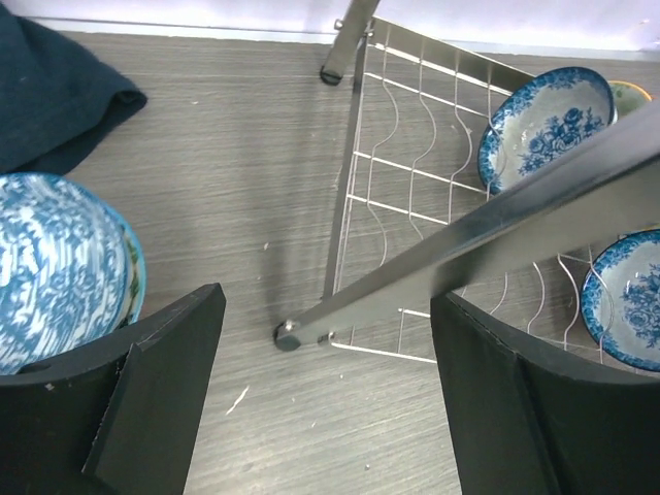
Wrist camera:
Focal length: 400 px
camera depth of pixel (104, 349): 8.5 cm.
nearer the camera, pixel (158, 470) or pixel (254, 300): Pixel (158, 470).
pixel (104, 349) / pixel (254, 300) distance: 24.1 cm.
extra depth of pixel (200, 50) over pixel (7, 184): 15.7 cm.
lens-to-pixel (240, 455) distance: 29.0 cm.
real distance pixel (130, 195) to pixel (240, 455): 21.6 cm.
pixel (130, 195) depth estimate: 32.0 cm.
measured distance pixel (200, 50) to pixel (158, 470): 37.7 cm.
